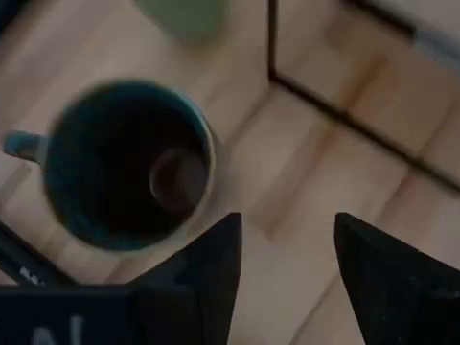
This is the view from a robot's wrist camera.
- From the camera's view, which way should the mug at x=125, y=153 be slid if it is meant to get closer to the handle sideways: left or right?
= left
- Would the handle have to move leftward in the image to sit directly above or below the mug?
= no
